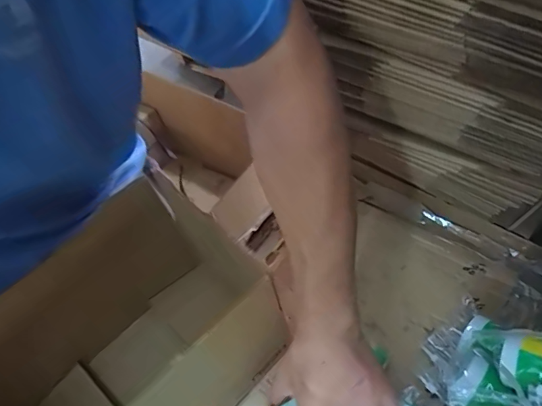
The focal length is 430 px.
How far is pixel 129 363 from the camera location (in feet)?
1.75

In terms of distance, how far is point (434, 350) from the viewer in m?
0.47

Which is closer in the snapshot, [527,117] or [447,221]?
[527,117]

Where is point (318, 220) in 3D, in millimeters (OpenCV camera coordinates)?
(40, 15, 351)

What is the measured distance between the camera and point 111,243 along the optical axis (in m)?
0.58

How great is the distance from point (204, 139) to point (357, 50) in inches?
35.93

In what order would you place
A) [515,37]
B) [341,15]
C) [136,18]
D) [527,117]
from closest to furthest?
[136,18], [515,37], [527,117], [341,15]

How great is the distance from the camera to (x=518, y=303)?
50.2 centimetres

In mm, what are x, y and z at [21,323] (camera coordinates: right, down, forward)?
(-274, 138, 534)

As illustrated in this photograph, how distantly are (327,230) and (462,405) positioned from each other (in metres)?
0.21

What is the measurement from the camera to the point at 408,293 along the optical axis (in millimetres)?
536

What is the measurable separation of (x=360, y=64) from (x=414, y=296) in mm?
295

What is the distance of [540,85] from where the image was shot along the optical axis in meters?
0.32

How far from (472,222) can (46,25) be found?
19.90 inches

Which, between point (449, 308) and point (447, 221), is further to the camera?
point (447, 221)

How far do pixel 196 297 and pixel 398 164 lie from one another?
302 millimetres

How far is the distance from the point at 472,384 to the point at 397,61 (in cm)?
31.5

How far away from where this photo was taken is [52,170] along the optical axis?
12.45 inches

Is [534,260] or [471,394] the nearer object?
[471,394]

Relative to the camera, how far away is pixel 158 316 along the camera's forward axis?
0.55 metres

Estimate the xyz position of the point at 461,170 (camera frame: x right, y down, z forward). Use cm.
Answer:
(21.6, -3.7, 46.4)

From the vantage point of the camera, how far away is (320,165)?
1.103ft

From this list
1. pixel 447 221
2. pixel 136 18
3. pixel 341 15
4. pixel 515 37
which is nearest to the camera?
pixel 136 18
